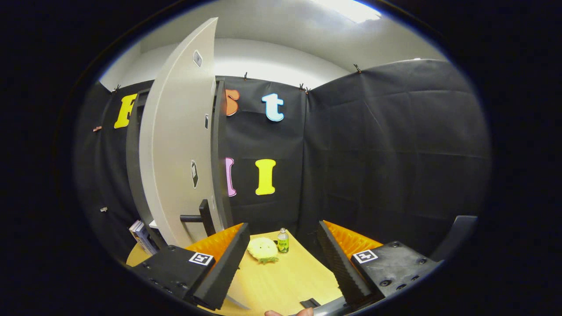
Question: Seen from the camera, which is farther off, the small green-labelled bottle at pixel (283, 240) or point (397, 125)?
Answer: The small green-labelled bottle at pixel (283, 240).

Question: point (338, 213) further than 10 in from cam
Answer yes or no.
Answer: Yes.

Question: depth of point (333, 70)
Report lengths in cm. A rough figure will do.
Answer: 126 cm.

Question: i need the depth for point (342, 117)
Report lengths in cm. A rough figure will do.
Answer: 83 cm.

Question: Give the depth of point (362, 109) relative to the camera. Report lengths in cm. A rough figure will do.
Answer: 68 cm.

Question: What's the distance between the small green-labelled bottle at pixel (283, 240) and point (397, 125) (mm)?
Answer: 882 mm.

